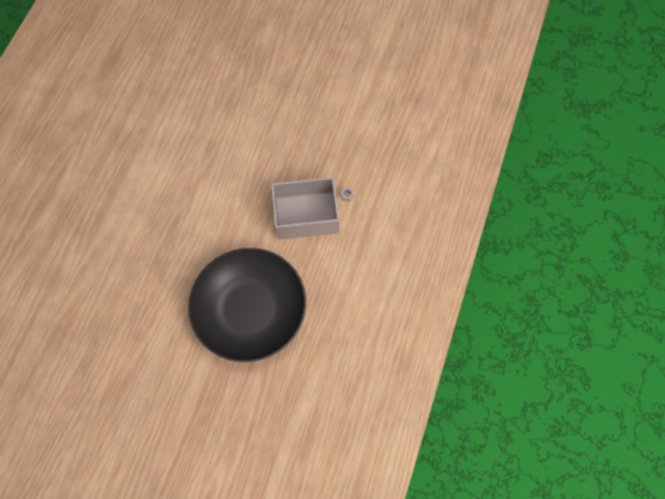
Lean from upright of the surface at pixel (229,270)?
53°

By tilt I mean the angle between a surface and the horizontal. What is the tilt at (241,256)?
51°

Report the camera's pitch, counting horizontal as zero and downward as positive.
70°

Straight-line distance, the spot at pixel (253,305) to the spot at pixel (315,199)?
200 mm

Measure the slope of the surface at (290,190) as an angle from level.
90°

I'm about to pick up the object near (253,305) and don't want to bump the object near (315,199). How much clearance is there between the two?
32 mm

